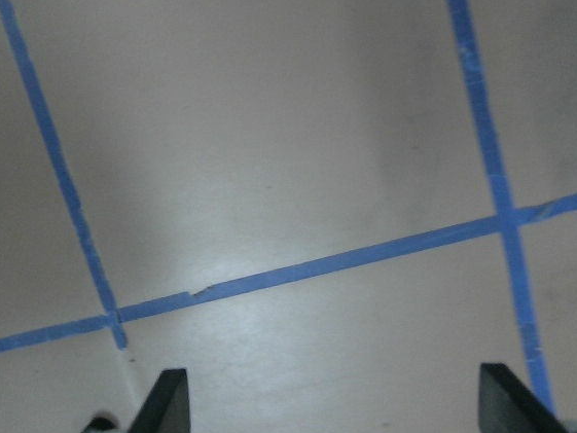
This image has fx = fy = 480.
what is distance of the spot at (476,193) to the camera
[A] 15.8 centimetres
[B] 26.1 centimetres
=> [B]
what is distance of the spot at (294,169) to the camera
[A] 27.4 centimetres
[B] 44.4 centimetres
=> [A]
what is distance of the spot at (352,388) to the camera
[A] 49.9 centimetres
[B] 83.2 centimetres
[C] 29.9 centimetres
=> [C]
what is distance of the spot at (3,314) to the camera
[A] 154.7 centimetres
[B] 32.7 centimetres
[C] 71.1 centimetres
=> [B]
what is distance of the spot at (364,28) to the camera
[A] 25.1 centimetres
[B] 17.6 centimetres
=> [A]
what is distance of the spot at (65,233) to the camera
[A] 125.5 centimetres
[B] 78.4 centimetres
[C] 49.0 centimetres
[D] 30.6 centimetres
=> [D]
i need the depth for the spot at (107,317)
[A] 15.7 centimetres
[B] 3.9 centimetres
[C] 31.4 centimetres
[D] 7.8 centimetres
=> [C]
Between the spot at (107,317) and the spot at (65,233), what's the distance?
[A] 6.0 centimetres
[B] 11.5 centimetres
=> [A]
